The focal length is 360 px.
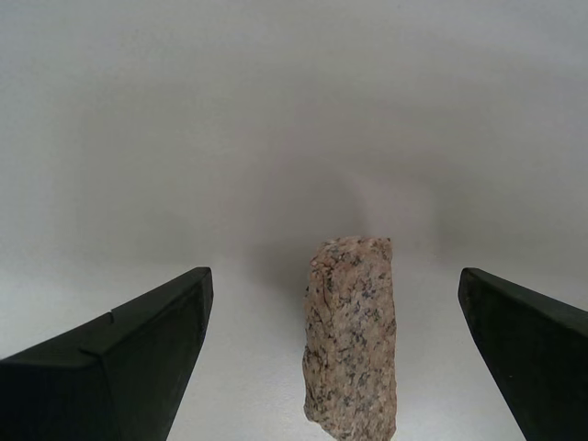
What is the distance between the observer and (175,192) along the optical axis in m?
0.13

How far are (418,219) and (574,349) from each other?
6.8 cm

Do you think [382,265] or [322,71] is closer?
[382,265]

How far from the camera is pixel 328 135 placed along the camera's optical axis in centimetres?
12.7

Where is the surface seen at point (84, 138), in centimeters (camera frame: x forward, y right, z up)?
(12.4, -7.6, 3.0)

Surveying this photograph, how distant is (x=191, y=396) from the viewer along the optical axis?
12.7 centimetres

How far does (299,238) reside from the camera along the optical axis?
0.418 feet

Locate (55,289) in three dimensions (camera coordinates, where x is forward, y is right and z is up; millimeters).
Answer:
(125, -86, -23)

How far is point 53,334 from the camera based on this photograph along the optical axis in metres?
0.13

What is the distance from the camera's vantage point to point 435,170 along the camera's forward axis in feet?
0.42

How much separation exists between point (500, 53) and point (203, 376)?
15.6cm

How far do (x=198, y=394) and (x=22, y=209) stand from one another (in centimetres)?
8.9

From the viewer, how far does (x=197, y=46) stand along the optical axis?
0.12m

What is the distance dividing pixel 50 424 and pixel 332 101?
0.374 ft

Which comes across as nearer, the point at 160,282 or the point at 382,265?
the point at 382,265

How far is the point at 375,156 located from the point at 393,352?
0.07 meters

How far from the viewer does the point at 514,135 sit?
12.9 centimetres

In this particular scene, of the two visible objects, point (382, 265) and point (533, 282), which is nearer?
point (382, 265)

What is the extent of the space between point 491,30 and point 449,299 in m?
0.10

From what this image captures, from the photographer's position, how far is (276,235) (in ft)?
0.42

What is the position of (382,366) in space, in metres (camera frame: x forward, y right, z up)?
(0.088, 0.020, -0.034)
